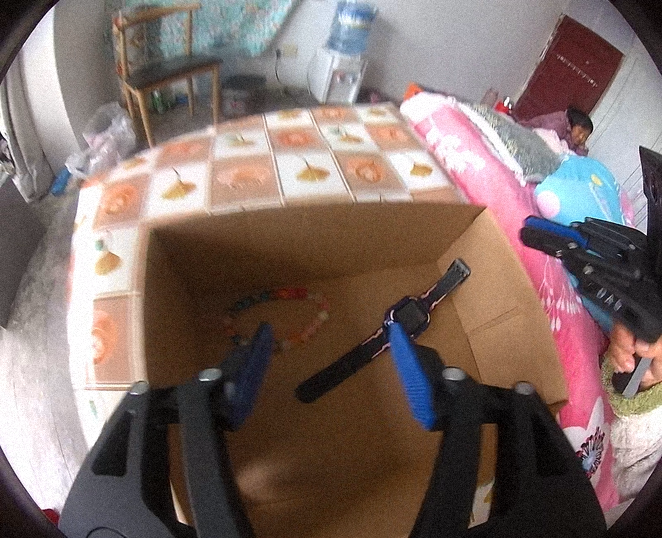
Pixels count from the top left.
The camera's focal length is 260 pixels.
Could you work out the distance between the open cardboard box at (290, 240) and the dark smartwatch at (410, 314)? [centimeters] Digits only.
14.7
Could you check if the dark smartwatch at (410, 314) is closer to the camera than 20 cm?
No
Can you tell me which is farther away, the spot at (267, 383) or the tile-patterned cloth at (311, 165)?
tile-patterned cloth at (311, 165)
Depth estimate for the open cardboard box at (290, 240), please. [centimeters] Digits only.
19.7
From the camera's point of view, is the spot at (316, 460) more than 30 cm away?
No
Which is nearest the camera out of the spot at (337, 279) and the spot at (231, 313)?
spot at (231, 313)
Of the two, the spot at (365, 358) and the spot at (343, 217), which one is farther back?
spot at (365, 358)
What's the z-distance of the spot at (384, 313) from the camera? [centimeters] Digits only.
26.2
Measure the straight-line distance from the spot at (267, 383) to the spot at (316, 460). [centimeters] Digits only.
8.5
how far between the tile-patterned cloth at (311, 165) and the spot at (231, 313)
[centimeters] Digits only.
24.9
